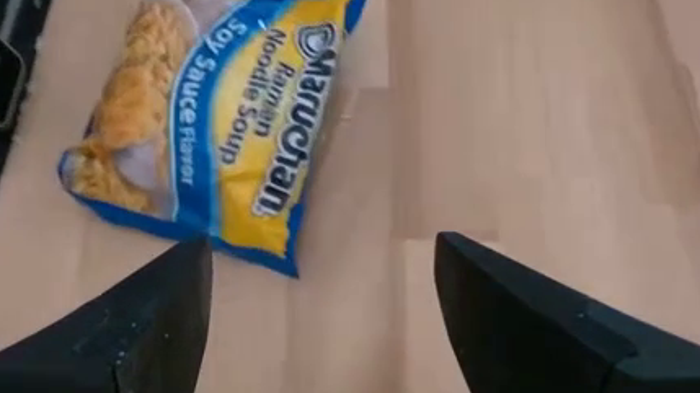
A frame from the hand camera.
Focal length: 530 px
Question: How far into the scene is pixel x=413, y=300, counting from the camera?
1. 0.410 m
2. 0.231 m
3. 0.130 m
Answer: 2

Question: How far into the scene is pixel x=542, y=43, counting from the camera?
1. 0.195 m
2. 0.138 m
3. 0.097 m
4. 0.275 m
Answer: 4

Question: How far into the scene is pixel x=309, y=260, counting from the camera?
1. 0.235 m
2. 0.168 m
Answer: 1

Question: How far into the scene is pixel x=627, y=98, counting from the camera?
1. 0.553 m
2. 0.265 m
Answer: 2

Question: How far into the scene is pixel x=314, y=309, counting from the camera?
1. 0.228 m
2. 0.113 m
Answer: 1

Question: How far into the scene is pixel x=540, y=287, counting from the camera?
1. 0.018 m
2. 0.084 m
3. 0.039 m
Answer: 2

